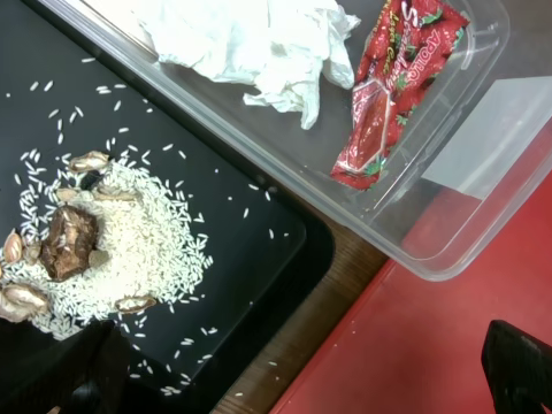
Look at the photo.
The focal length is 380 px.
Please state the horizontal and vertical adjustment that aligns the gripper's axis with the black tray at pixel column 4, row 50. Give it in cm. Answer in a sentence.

The alignment correction needed for the black tray at pixel column 4, row 50 in the tool frame is 17.4 cm to the left and 5.9 cm up.

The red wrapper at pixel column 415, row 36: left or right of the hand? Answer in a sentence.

With respect to the fingers, the red wrapper at pixel column 415, row 36 is located on the right.

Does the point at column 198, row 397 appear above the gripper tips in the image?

No.

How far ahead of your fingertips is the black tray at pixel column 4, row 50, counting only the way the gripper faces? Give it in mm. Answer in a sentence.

The gripper's remaining advance to be level with the black tray at pixel column 4, row 50 is 164 mm.

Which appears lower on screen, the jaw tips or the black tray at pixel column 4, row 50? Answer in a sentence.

In the frame, the jaw tips appear lower than the black tray at pixel column 4, row 50.

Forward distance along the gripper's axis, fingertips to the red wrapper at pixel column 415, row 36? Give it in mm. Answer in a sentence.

For the fingertips to be even with the red wrapper at pixel column 415, row 36, the arm must advance 189 mm.

